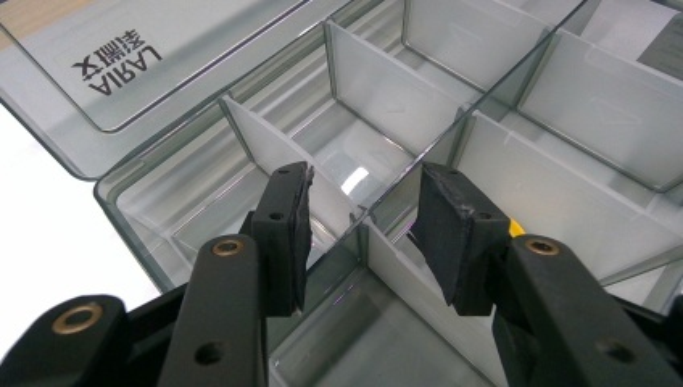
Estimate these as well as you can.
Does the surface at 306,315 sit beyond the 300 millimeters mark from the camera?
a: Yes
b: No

b: No

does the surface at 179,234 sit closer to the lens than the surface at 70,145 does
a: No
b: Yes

b: Yes

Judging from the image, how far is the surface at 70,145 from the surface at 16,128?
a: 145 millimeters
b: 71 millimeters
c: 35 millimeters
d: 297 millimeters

c: 35 millimeters

